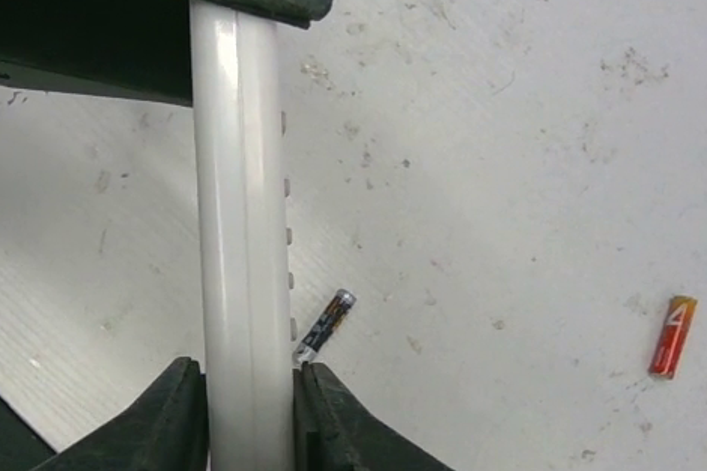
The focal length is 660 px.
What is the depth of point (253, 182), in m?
0.120
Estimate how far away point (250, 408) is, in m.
0.120
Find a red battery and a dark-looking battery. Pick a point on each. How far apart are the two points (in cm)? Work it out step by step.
Red battery: at (680, 312), depth ~ 32.7 cm
Dark-looking battery: at (339, 306), depth ~ 31.9 cm
Difference in the image plane ~ 17.4 cm
Depth difference = 32.7 - 31.9 = 0.8 cm
Total distance = sqrt(difference in the image plane**2 + depth difference**2) = sqrt(17.4**2 + 0.8**2) = 17.4 cm
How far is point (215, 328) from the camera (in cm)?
12.0
